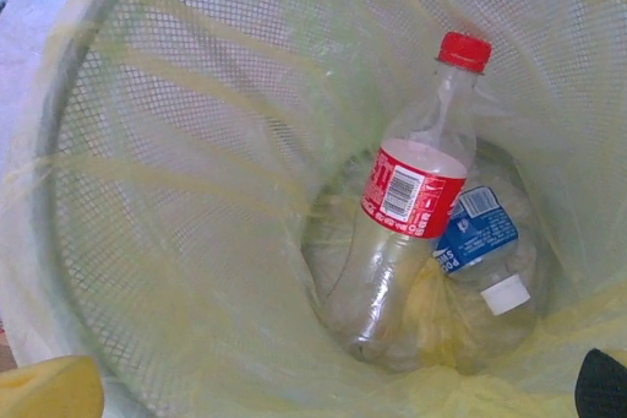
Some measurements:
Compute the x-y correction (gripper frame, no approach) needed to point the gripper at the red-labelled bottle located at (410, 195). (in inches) Shift 1.9 inches right and 2.4 inches down.
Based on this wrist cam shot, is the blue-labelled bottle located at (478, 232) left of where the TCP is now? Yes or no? no
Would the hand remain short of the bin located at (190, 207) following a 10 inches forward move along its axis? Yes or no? no
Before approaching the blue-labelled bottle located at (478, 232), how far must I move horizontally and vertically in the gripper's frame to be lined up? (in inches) Shift 4.1 inches right and 4.1 inches down.
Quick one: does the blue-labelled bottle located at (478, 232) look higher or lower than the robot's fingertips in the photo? In the photo, the blue-labelled bottle located at (478, 232) appears higher than the robot's fingertips.
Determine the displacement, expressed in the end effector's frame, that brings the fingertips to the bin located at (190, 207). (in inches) Move 3.2 inches left, 2.1 inches down and 6.8 inches forward.
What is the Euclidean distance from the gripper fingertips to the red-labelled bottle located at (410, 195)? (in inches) About 8.7 inches.
